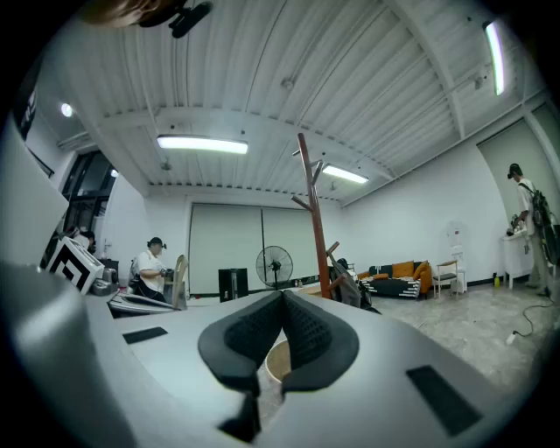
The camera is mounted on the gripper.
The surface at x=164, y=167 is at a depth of 1.86 metres.
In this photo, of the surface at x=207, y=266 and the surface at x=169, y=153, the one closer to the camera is the surface at x=169, y=153.
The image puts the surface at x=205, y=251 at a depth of 3.14 metres.
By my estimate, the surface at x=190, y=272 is 2.87 metres from the camera.
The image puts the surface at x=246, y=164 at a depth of 2.69 metres.
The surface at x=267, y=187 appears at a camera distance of 3.70 metres.
